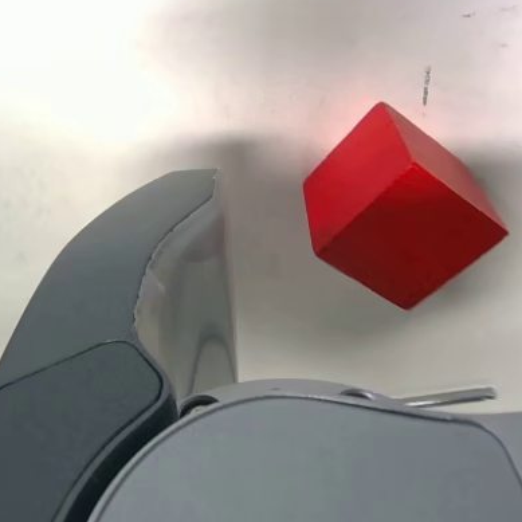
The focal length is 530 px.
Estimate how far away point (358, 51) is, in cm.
15.7
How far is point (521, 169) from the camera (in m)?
0.179
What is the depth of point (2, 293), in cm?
22.1
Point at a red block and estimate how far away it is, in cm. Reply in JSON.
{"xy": [400, 214], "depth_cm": 13.2}
